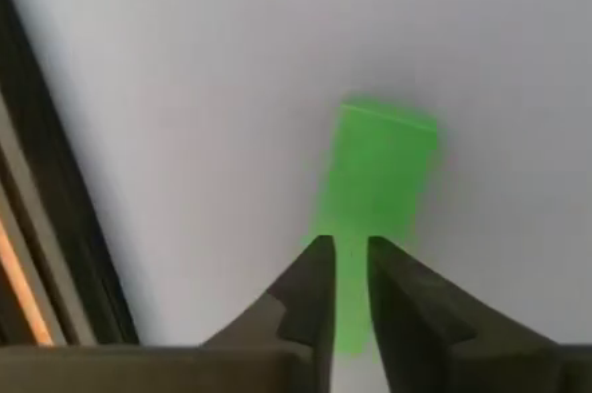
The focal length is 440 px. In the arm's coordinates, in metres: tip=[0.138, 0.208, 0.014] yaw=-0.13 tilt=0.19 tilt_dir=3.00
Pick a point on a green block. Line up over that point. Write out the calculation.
Green block: pixel (386, 137)
Spot straight below the gripper: (360, 219)
Offset right in the picture ≈ 0.007 m
Offset up in the picture ≈ 0.025 m
Picture right, in the arm's axes = (cos(yaw), sin(yaw)) = (cos(-0.13), sin(-0.13)) = (0.992, -0.130)
Picture up, in the arm's axes = (-sin(yaw), cos(yaw)) = (0.130, 0.992)
Move = offset right × picture right + offset up × picture up = 0.007 × (0.992, -0.130) + 0.025 × (0.130, 0.992) = (0.010, 0.024) m
New position = tip + move = (0.138, 0.208) + (0.010, 0.024) = (0.148, 0.232) m
Distance to move = √(0.010² + 0.024²) = 0.026 m
Already lined up (within 0.02 m)? 0.026 ≥ 0.02, so no
